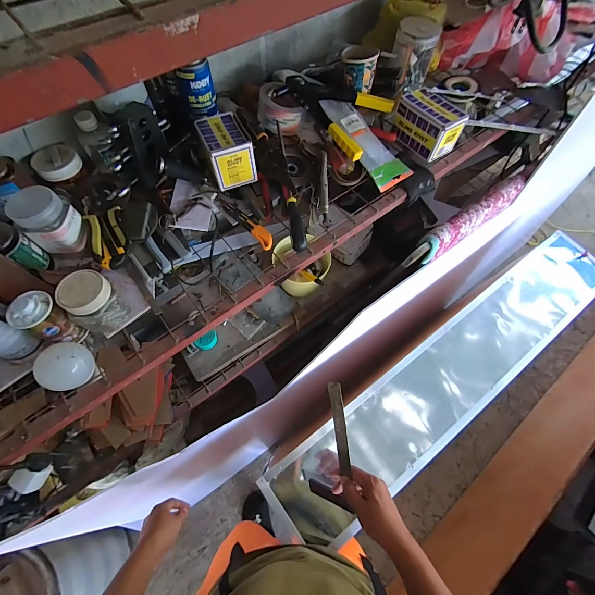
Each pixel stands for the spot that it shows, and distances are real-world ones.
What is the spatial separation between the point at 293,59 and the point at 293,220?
1.716 ft

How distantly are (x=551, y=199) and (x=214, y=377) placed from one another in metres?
1.907

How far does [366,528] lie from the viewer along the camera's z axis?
0.487 meters

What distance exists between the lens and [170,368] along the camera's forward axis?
0.783 m

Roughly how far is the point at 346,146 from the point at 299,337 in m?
0.864

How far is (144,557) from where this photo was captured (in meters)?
0.483

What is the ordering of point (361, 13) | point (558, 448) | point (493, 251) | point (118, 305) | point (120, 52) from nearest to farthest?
point (120, 52)
point (118, 305)
point (361, 13)
point (558, 448)
point (493, 251)

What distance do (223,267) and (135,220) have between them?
1.263 ft

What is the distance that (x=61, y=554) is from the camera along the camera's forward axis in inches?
35.40

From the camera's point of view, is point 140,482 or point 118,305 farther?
point 140,482

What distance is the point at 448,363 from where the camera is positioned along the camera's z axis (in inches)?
44.39

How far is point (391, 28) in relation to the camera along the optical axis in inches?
30.05

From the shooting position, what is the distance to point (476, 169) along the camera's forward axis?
1.176 m

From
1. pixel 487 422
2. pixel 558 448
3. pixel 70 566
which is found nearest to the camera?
pixel 70 566

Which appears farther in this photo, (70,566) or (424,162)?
(70,566)

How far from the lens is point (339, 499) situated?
56.7 cm

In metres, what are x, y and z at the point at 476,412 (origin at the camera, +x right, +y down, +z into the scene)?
(0.446, 0.286, 0.737)

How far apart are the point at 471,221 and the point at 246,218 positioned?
1.865 ft

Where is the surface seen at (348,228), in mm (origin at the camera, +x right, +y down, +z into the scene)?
(100, -136, 582)

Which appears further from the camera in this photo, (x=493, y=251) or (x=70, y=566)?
(x=493, y=251)

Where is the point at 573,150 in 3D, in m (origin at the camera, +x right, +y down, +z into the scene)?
(1.332, -0.709, 1.425)

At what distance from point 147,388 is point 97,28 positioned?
683mm

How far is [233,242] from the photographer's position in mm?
962
